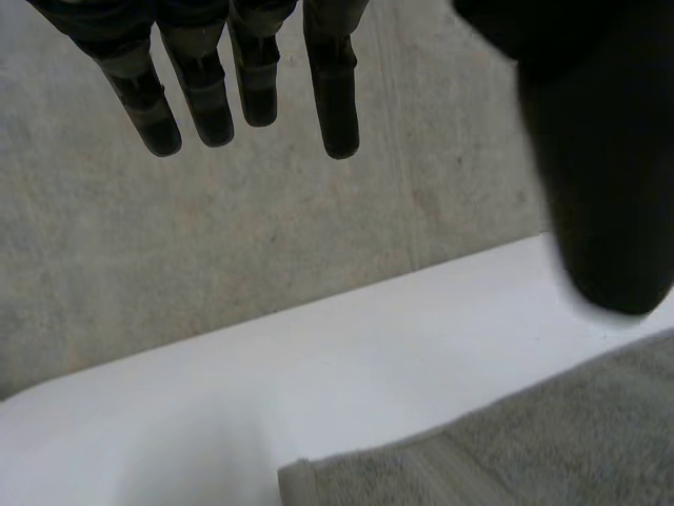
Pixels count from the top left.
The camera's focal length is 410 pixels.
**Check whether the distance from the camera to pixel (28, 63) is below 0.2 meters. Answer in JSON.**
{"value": false}

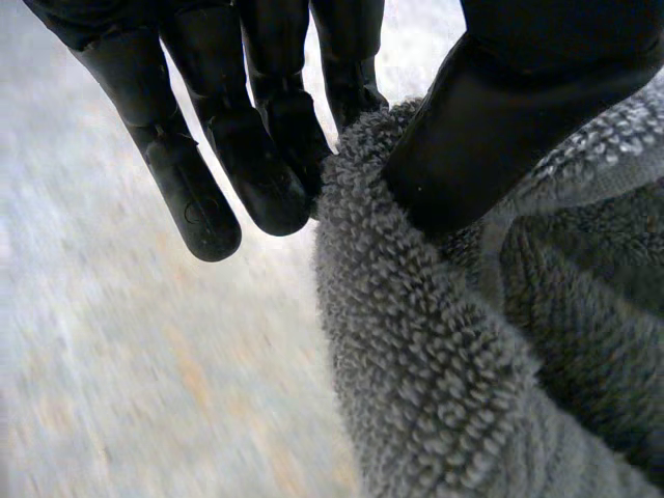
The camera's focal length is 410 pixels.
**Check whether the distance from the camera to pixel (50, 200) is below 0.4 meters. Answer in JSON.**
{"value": false}

